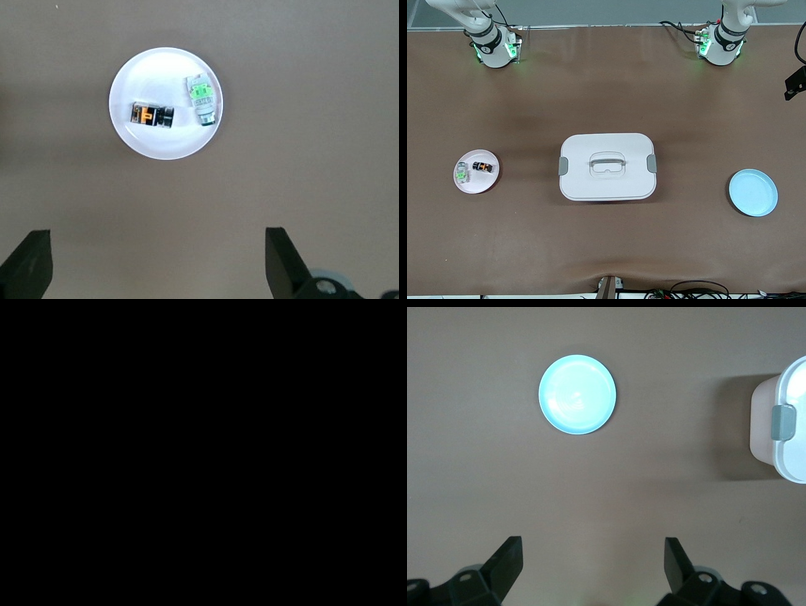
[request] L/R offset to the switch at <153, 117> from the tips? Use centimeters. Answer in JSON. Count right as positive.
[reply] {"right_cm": -3.0}
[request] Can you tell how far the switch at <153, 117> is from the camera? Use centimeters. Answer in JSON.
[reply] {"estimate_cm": 57.4}
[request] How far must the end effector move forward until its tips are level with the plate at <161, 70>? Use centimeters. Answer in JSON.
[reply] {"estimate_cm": 43.9}
